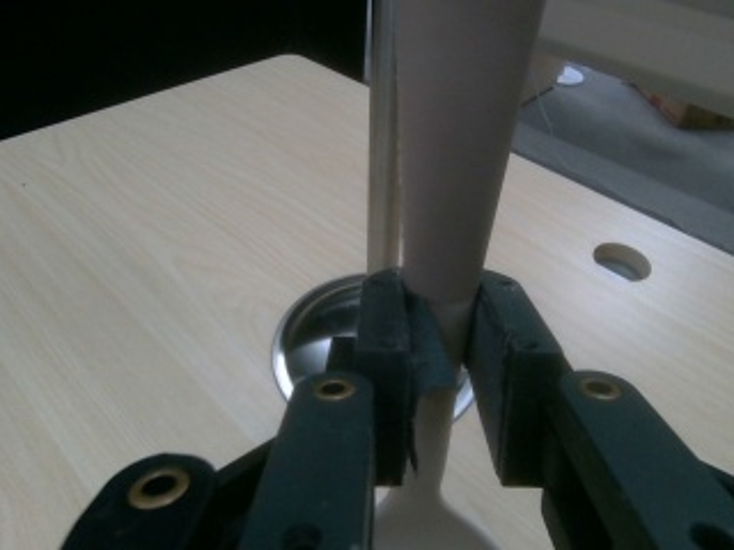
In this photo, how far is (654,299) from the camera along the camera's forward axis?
400 mm

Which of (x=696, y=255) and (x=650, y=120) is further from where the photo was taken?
(x=650, y=120)

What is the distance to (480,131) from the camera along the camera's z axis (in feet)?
0.226

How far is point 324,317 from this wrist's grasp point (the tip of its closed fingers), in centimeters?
25.8

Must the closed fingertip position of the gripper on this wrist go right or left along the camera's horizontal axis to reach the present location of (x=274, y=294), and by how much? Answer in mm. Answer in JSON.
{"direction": "left", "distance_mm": 85}

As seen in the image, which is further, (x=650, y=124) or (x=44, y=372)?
(x=650, y=124)

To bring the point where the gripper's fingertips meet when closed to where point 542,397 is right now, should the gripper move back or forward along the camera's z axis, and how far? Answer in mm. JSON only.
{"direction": "back", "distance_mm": 36}

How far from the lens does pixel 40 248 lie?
0.418 m

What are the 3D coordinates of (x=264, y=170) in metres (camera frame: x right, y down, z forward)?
(-0.102, -0.104, 0.503)

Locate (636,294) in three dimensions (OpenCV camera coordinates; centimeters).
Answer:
(22.4, 1.6, 40.2)

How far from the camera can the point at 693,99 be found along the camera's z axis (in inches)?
57.37

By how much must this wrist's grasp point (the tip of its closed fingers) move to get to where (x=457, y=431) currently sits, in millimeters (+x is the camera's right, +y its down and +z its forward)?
(43, 90, 198)

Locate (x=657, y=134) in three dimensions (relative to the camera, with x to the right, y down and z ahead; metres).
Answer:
(1.222, -0.594, 2.035)

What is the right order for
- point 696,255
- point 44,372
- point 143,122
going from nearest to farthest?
point 44,372, point 696,255, point 143,122

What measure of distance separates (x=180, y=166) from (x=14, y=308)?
201 mm

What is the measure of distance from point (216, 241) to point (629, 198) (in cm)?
167.9

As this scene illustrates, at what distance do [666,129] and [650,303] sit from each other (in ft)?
6.826

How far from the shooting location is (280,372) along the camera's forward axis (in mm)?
334

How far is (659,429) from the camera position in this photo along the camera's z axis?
61mm

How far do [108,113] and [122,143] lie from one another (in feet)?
0.238

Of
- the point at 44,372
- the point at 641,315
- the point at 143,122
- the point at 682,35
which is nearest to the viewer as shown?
the point at 44,372

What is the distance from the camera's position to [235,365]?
0.341m

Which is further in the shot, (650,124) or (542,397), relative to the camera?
(650,124)

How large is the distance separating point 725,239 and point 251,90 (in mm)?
1633

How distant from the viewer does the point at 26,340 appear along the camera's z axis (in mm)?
353

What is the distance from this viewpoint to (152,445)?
0.988 feet

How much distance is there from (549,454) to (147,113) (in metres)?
0.612
